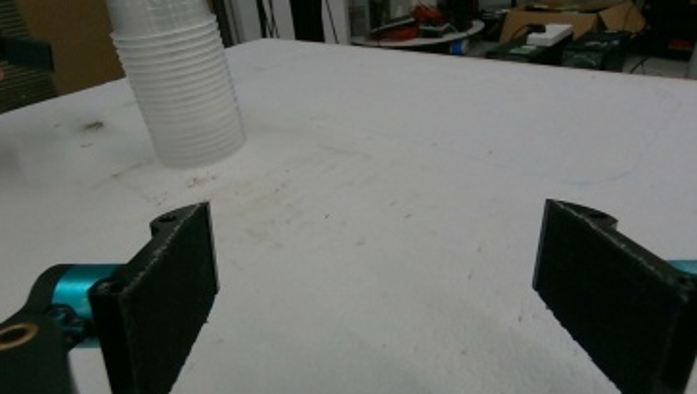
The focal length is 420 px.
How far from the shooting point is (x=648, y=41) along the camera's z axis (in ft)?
6.116

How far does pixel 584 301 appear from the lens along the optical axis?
0.278 feet

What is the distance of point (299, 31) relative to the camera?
1.591 meters

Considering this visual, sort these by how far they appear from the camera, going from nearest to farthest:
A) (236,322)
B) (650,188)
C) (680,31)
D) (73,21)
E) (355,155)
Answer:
(236,322)
(650,188)
(355,155)
(73,21)
(680,31)

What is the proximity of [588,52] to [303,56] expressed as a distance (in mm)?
1150

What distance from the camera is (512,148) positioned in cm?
27.6

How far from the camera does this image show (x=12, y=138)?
1.302 ft

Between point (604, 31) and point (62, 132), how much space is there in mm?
1660

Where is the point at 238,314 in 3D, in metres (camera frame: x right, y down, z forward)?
(-0.047, 0.050, 0.174)

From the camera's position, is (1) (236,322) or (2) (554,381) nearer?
(2) (554,381)

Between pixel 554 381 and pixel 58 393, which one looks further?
pixel 554 381

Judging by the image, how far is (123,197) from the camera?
27.2 centimetres

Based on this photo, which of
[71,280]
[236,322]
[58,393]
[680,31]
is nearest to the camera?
[58,393]

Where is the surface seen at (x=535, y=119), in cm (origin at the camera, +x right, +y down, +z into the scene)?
(13.6, -5.7, 31.0)

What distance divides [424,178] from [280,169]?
3.83 inches

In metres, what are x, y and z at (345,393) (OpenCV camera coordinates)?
(-0.001, 0.067, 0.140)

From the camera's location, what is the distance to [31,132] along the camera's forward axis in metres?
0.405

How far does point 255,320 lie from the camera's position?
0.560 ft

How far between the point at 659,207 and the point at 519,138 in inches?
3.83

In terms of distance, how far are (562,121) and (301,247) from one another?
0.215 metres

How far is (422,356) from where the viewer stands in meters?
0.149

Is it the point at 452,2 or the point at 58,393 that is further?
the point at 452,2

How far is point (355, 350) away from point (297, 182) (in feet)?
0.444
